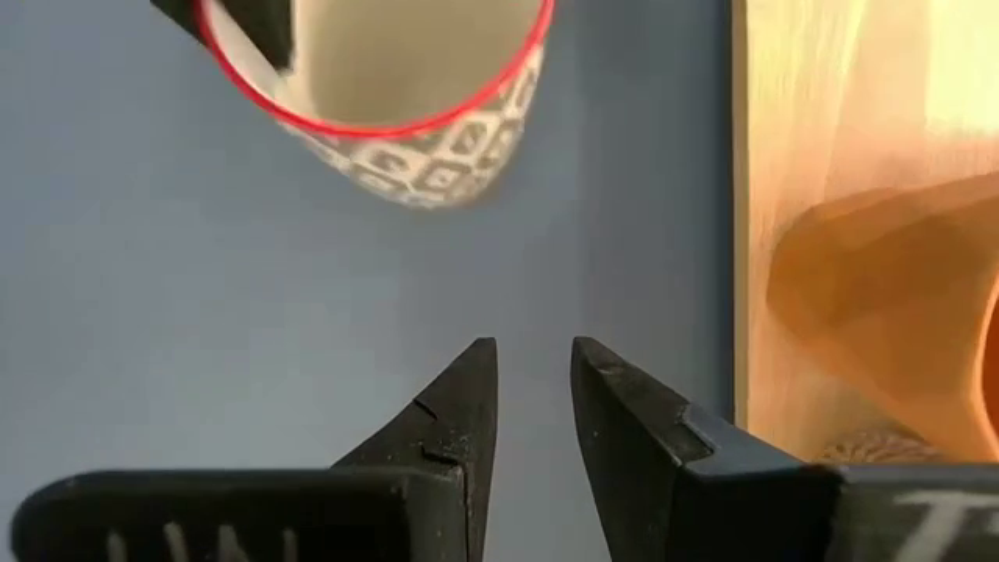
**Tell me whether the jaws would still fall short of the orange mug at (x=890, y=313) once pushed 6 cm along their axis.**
Nope

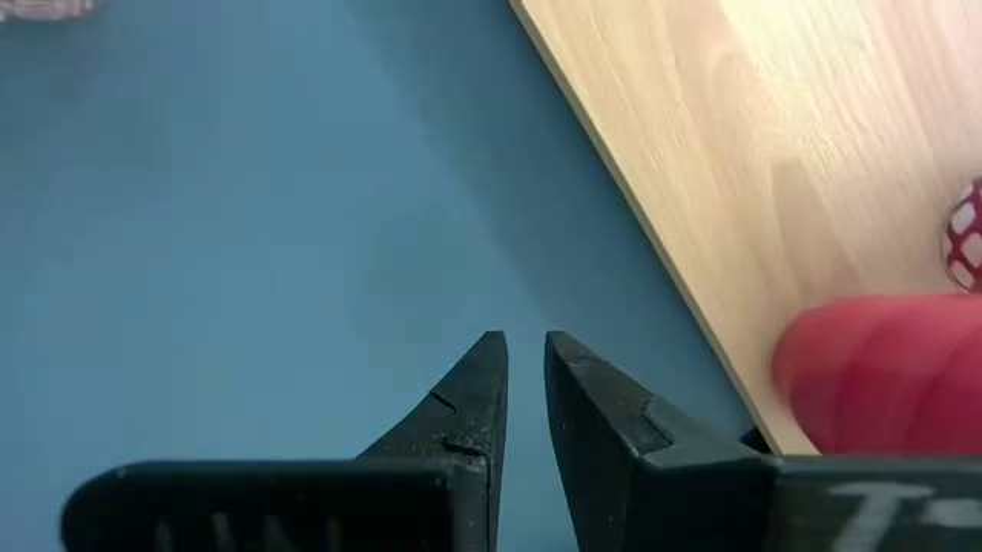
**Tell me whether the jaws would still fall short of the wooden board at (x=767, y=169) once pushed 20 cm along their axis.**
Nope

